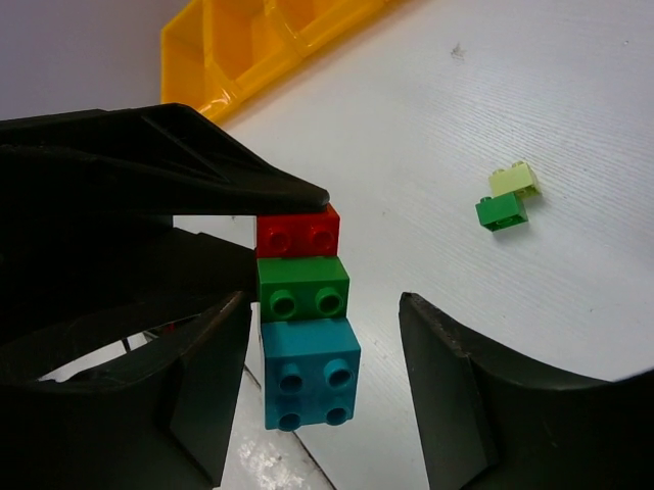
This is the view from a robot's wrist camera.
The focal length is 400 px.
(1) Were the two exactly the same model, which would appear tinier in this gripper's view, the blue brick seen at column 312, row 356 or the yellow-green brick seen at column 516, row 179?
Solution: the yellow-green brick
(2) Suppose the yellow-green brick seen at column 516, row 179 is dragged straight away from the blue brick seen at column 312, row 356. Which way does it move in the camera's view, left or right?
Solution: right
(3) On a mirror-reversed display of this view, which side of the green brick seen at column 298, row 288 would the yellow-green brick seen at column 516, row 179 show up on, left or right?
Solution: left
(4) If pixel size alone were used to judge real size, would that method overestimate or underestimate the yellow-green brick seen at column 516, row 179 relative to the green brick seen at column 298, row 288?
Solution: underestimate
